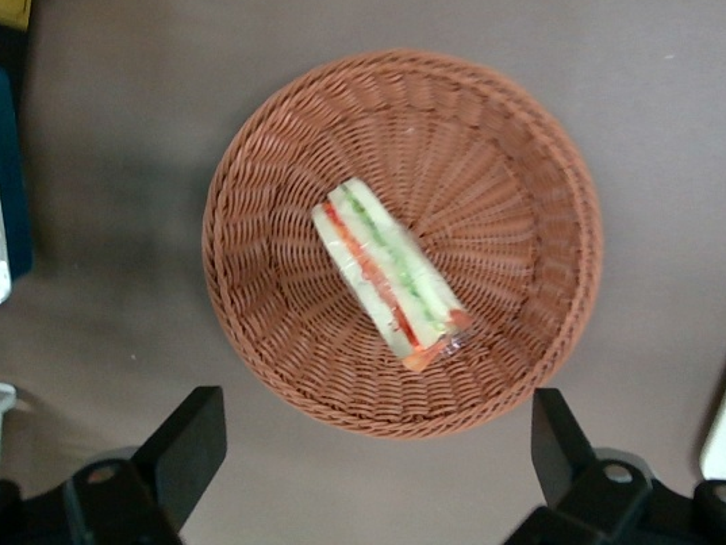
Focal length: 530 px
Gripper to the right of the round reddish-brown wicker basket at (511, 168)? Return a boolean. False
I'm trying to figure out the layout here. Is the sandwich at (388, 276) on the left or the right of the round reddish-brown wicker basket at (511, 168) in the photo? Left
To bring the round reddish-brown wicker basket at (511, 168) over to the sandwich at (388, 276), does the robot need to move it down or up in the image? Down
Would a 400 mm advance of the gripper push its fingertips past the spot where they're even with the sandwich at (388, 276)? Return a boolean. True
